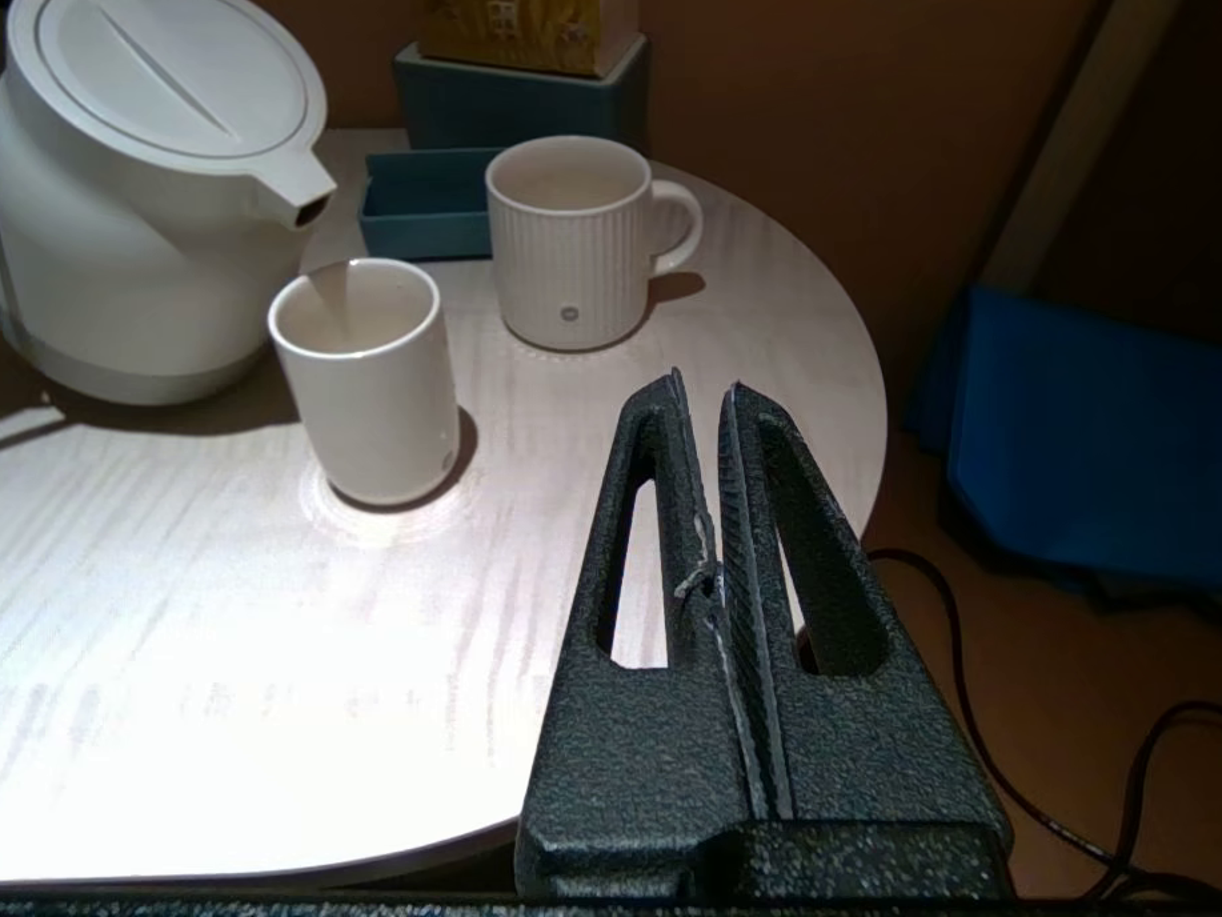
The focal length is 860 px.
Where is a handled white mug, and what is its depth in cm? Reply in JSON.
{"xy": [573, 188], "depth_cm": 50.6}
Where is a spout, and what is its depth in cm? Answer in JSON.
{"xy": [296, 185], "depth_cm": 34.9}
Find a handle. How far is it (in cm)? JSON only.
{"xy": [669, 192], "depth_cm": 47.8}
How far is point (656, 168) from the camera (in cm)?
66.9
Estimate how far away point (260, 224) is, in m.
0.366
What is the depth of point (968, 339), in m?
0.737
